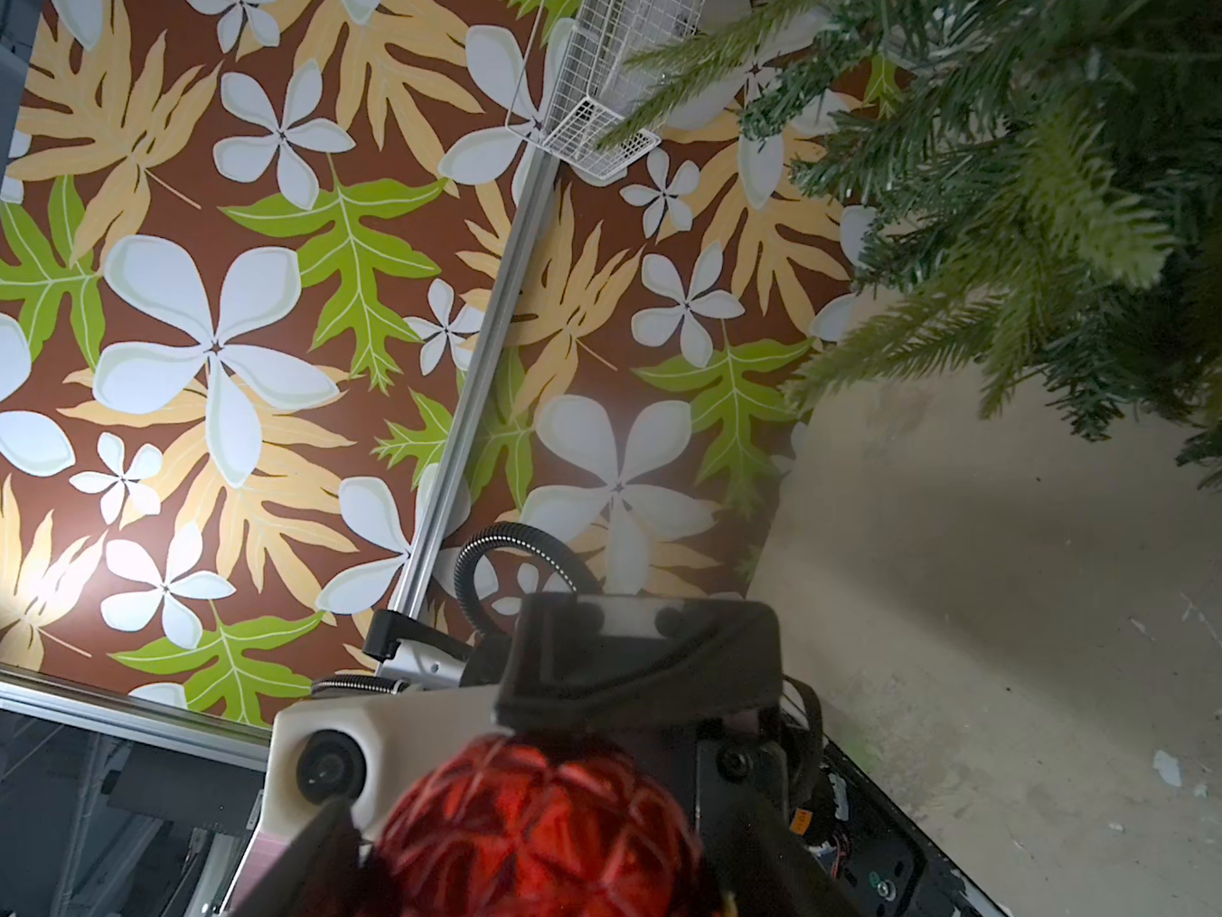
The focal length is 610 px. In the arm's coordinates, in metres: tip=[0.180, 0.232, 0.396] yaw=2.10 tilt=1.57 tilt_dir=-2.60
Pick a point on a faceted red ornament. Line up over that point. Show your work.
Faceted red ornament: pixel (540, 902)
Going straight down, the gripper lands at: (543, 831)
Offset right in the image: about 0.014 m
Offset up in the image: about -0.019 m
Image right, in the arm's axes = (cos(yaw), sin(yaw)) = (cos(2.10), sin(2.10)) = (-0.505, 0.863)
Image up, in the arm's axes = (-sin(yaw), cos(yaw)) = (-0.863, -0.505)
Move = offset right * image right + offset up * image up = 0.014 * (-0.505, 0.863) + (-0.019) * (-0.863, -0.505) = (0.009, 0.022) m
Target = tip + move = (0.180, 0.232) + (0.009, 0.022) = (0.189, 0.254) m
Length of the move = sqrt(0.009^2 + 0.022^2) = 0.024 m
Lined up already (within 0.02 m)? 0.024 >= 0.02, so no
